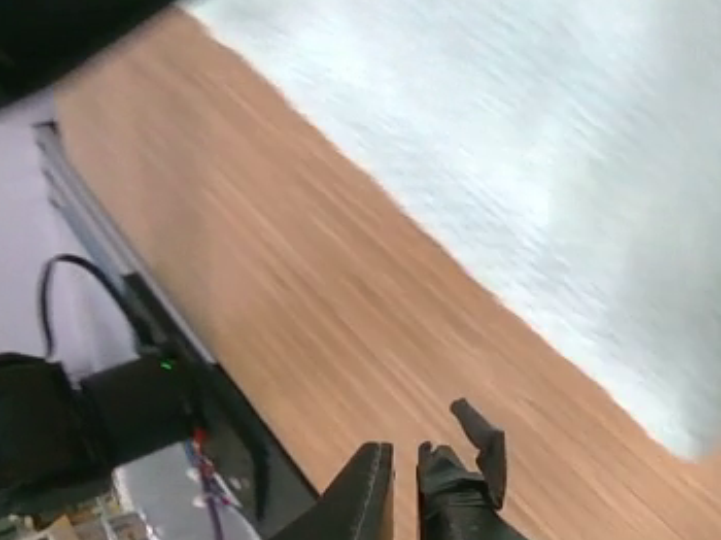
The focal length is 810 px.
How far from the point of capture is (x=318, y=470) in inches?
16.04

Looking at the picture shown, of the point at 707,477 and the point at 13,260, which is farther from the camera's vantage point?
the point at 13,260

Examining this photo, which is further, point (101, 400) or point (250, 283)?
point (101, 400)

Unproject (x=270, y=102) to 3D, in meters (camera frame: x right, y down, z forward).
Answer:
(-0.034, -0.064, 0.322)

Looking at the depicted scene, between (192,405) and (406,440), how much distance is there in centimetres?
23.9

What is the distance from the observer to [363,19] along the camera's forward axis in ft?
0.784

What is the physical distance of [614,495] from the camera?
0.212m

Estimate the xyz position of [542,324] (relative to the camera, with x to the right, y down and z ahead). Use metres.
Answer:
(0.044, 0.013, 0.192)

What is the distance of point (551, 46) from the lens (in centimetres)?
18.0

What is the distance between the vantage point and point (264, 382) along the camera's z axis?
0.432 m

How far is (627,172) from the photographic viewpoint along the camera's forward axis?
0.168 m

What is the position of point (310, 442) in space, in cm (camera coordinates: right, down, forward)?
(-2.5, 8.7, 40.2)

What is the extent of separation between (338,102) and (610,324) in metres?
0.120

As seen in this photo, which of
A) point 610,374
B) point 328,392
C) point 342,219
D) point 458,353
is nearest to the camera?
point 610,374

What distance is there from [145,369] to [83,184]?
19.8 cm

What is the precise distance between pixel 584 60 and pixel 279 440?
31.7 centimetres

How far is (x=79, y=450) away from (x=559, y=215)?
37.0cm

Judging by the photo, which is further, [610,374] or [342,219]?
[342,219]

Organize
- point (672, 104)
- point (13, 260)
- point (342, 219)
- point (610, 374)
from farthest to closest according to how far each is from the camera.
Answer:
point (13, 260) > point (342, 219) > point (610, 374) > point (672, 104)

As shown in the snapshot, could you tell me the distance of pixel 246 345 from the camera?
1.437 ft

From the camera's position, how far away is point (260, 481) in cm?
46.8

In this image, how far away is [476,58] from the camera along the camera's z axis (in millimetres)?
203

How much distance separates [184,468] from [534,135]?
0.510m
